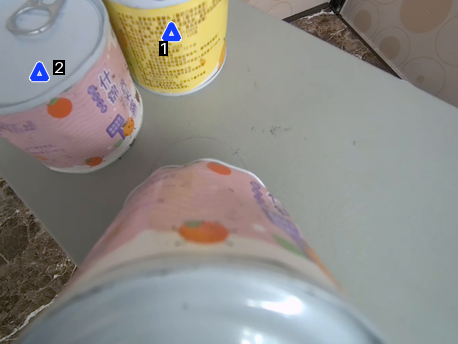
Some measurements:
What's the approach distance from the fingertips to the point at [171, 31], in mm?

69mm more.

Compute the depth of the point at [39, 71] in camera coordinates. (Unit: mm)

About 93mm from the camera.

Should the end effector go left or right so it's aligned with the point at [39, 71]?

Left, as far as I can tell.

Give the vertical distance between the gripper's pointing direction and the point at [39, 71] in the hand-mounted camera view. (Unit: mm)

75mm up in the tool frame.

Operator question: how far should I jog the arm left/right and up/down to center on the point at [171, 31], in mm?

I'd say 12mm left and 88mm up.

